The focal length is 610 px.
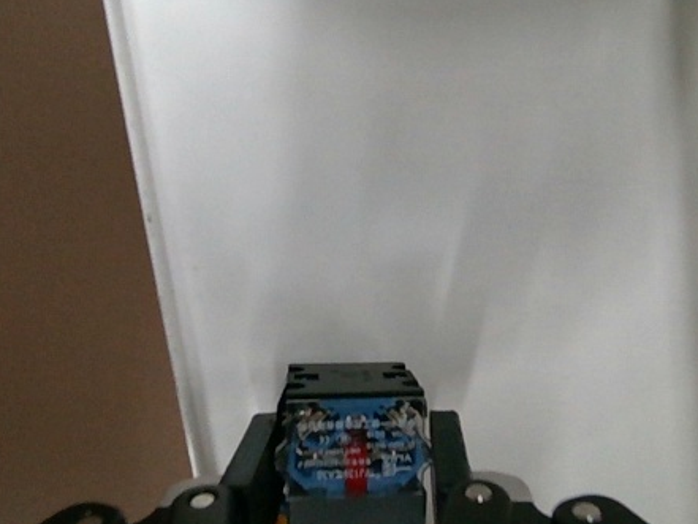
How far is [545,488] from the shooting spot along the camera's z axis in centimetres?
19.1

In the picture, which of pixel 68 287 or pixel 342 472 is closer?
pixel 342 472

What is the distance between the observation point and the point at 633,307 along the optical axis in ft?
0.596

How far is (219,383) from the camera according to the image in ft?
0.575

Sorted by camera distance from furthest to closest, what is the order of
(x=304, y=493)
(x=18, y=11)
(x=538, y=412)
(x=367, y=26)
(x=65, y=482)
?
1. (x=65, y=482)
2. (x=18, y=11)
3. (x=538, y=412)
4. (x=367, y=26)
5. (x=304, y=493)

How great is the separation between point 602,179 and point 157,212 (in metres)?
0.125

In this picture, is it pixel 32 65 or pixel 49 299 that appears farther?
pixel 49 299

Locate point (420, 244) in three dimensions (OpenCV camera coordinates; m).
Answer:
(0.021, -0.005, 0.175)

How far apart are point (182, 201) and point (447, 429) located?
0.293 ft

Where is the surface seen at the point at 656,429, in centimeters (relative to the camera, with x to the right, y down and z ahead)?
(9.7, 5.3, 18.9)

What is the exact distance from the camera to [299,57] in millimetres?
161

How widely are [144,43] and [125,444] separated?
30.2 centimetres

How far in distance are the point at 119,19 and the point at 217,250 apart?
0.208ft

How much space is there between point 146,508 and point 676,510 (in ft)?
1.049

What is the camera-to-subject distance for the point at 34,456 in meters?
0.388

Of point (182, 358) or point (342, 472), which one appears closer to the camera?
point (342, 472)

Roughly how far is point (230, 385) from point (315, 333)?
2.8cm

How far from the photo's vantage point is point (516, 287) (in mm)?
179

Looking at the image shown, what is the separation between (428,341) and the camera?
0.181m

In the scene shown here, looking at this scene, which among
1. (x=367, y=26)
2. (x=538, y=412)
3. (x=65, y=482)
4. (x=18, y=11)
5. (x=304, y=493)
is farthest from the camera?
(x=65, y=482)

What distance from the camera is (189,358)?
0.172 metres

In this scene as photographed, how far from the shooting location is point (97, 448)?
392 mm

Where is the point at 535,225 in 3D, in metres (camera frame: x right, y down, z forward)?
(0.055, -0.011, 0.175)
